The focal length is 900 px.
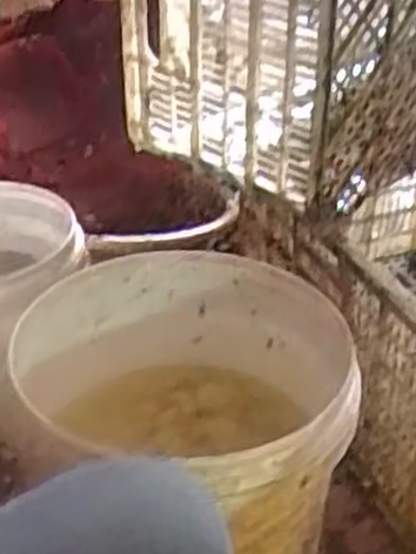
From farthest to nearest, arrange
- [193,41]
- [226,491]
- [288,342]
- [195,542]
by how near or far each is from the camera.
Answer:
1. [193,41]
2. [288,342]
3. [226,491]
4. [195,542]

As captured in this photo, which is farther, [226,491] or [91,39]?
[91,39]

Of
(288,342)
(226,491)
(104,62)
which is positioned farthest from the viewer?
(104,62)

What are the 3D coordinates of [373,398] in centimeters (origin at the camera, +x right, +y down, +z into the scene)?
(20.2, 14.9, 108.6)

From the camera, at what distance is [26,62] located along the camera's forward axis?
4.917 feet

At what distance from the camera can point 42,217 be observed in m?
1.254

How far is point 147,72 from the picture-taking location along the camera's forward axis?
1112mm

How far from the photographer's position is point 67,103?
150.0cm

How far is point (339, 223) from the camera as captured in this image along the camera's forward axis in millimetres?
1018

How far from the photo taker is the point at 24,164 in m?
1.568

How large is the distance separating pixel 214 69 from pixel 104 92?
0.487 m

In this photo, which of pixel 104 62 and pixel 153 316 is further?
pixel 104 62

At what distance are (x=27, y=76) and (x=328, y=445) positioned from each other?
993 mm

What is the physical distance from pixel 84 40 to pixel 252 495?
1.009 m

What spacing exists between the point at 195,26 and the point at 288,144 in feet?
0.581

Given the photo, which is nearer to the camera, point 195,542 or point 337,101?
point 195,542

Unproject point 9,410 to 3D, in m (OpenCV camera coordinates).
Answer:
(-0.234, 0.158, 1.081)

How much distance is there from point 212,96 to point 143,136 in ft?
0.489

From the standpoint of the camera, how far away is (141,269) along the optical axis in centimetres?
91.7

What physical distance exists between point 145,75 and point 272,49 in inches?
7.95

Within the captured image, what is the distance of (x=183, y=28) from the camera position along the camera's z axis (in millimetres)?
1054

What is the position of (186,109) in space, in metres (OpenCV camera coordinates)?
(-0.026, -0.207, 1.107)

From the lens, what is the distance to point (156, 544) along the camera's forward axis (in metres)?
0.477
